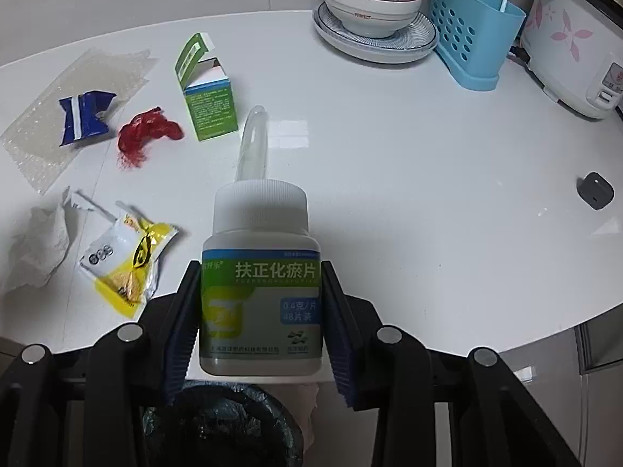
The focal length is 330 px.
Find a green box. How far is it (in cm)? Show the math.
Position in the image: (205, 85)
Edge pixels: (182, 93), (228, 78)
Size in pixels = √((228 − 182)² + (93 − 78)²) = 48 px
Physical size ≈ 4.6 cm
Depth = focal length × physical size ÷ size in pixels = 330 × 4.6 ÷ 48 = 31.6 cm
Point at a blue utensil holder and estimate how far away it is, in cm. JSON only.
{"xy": [477, 34], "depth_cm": 32.8}
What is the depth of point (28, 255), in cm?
29.9
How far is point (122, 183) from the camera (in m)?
0.342
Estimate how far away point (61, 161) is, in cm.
36.9
